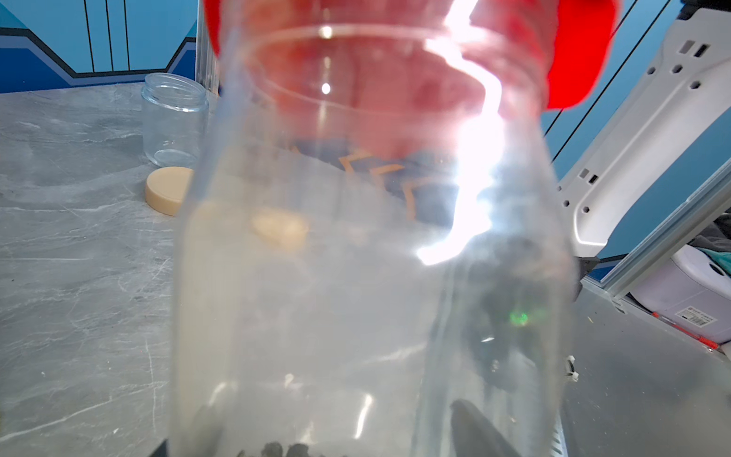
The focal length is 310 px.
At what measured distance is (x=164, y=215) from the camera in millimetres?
366

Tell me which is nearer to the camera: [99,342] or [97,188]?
[99,342]

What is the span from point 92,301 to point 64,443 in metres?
0.113

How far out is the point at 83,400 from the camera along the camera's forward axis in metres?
0.201

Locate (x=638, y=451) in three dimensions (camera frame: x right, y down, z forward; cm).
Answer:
(30.4, 23.6, 37.5)

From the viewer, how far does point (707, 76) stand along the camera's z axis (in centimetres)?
26.6

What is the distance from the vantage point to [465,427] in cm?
8.7

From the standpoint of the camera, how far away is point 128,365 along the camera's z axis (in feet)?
0.751

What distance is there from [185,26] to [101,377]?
29.15 inches

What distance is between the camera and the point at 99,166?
1.268 feet

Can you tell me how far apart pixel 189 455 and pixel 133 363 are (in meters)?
0.221

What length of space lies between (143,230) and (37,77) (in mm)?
392

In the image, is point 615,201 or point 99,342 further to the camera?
point 615,201

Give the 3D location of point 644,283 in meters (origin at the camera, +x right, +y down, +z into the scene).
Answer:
(0.537, 0.102, 0.662)

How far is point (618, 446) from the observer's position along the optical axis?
37.1cm

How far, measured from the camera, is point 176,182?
391 mm

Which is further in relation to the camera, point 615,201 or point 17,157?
point 17,157
